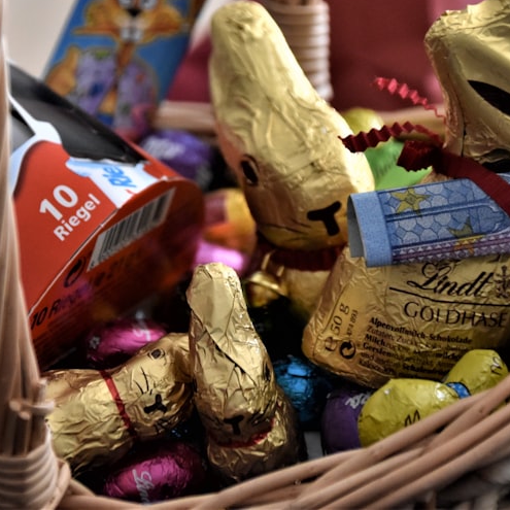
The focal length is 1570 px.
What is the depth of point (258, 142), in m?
0.364
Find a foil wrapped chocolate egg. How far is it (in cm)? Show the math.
Position in the image: (157, 473)
Edge pixels: (102, 484), (205, 463)
Size in pixels = √((205 - 102)² + (484 - 463)²) = 105 px
Actual size ≈ 2.2 cm
Distance = focal length · actual size / size in pixels = 1570 · 2.2 / 105 = 32.9 cm
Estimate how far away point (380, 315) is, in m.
0.338
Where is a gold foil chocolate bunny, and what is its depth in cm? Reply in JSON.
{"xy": [495, 130], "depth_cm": 33.4}
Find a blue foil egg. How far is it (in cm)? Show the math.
Position in the image: (303, 387)
Edge pixels: (287, 355), (318, 420)
Size in pixels = √((318 - 287)² + (420 - 355)²) = 72 px
Actual size ≈ 1.6 cm
Distance = focal length · actual size / size in pixels = 1570 · 1.6 / 72 = 34.9 cm
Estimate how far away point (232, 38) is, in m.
0.370
